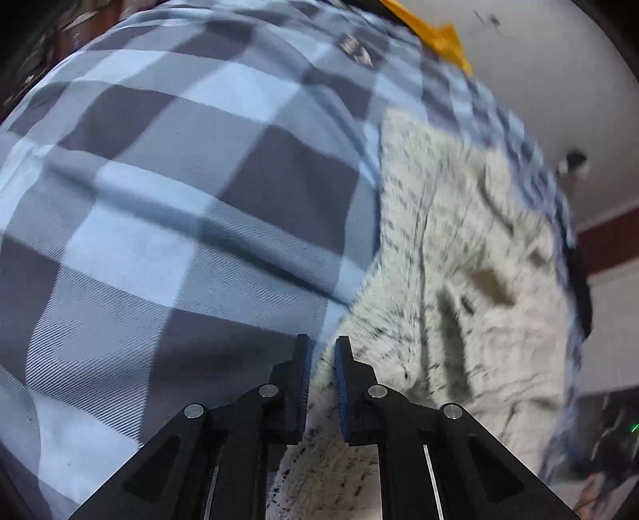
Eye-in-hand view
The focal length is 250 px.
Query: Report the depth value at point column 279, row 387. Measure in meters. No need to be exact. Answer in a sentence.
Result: In camera coordinates, point column 279, row 387 has a depth of 0.08 meters.
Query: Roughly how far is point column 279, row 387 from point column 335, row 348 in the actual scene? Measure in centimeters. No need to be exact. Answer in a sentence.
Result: In the real scene, point column 279, row 387 and point column 335, row 348 are separated by 4 centimeters, point to point.
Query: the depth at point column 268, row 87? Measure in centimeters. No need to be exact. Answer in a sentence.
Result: In camera coordinates, point column 268, row 87 has a depth of 16 centimeters.
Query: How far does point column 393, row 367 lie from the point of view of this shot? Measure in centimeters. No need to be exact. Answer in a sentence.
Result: From where the picture was taken, point column 393, row 367 is about 13 centimeters away.
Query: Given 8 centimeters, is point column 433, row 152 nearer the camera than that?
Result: No.
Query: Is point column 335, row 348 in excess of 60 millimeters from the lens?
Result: Yes.
